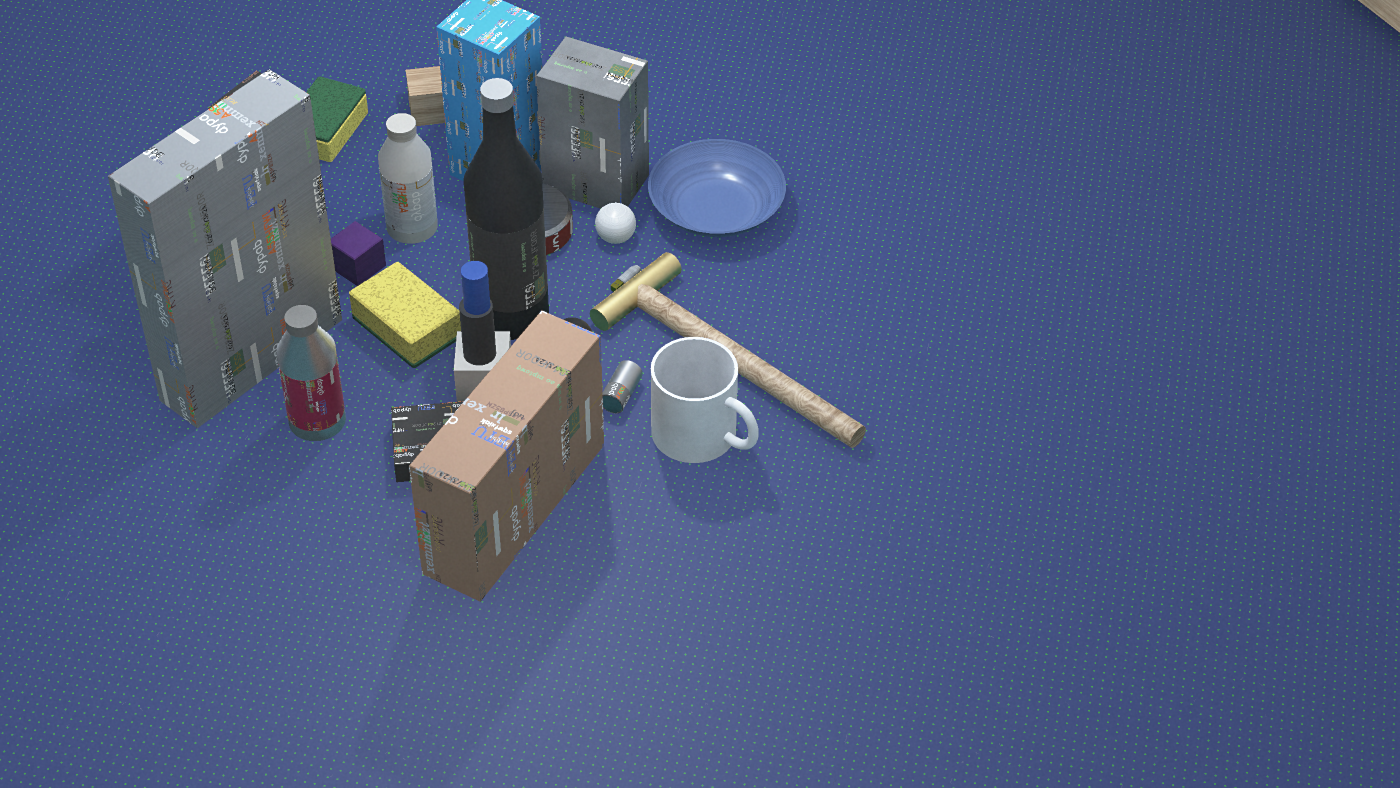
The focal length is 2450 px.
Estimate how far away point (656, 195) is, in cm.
259.4
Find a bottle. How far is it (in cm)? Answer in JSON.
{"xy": [507, 215], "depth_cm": 235.7}
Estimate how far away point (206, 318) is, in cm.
232.5
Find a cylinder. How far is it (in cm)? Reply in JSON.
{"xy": [475, 287], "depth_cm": 231.6}
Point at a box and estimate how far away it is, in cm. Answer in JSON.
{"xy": [593, 123], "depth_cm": 252.8}
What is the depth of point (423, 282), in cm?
248.5
